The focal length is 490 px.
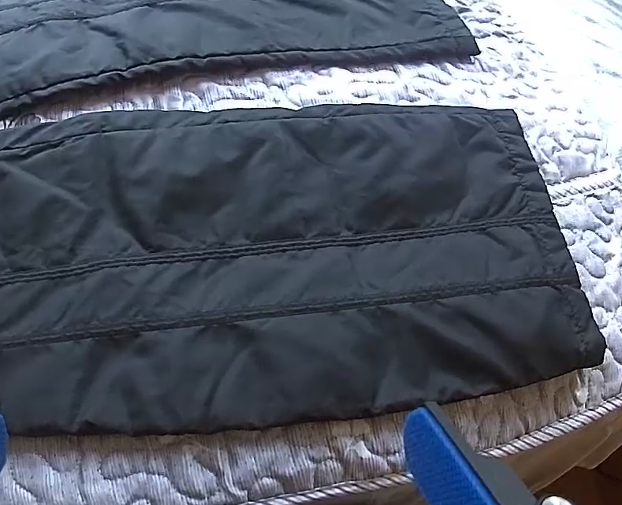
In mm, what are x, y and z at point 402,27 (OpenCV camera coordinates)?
(92, -205, 410)

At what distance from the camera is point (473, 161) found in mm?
344

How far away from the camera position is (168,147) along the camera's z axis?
306 mm

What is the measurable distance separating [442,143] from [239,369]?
0.720 ft

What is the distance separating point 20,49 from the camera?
0.339 metres

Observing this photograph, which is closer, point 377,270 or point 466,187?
point 377,270

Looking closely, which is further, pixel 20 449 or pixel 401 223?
pixel 401 223

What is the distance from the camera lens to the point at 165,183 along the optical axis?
294 millimetres

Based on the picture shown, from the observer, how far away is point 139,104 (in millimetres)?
324

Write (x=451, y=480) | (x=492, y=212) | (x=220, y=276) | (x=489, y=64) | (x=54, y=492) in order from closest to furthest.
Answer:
1. (x=451, y=480)
2. (x=54, y=492)
3. (x=220, y=276)
4. (x=492, y=212)
5. (x=489, y=64)

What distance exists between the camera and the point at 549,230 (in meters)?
0.327

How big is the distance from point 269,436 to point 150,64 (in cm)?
28.1

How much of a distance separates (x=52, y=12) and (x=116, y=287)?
30.5 cm

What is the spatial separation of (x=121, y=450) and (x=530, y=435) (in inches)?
9.33

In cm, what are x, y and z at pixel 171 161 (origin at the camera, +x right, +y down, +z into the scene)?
(-8.9, -6.0, 30.2)

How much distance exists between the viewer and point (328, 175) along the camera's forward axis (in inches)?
12.49

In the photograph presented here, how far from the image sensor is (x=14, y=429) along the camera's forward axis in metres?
0.205

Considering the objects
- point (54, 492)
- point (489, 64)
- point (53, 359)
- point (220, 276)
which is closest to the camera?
point (54, 492)

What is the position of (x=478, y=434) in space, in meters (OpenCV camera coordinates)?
(0.102, 0.102, 0.258)

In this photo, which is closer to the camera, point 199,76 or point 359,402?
point 359,402

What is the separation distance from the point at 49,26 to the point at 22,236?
227mm

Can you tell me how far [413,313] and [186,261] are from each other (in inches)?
5.29

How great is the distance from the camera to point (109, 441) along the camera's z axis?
0.216 m
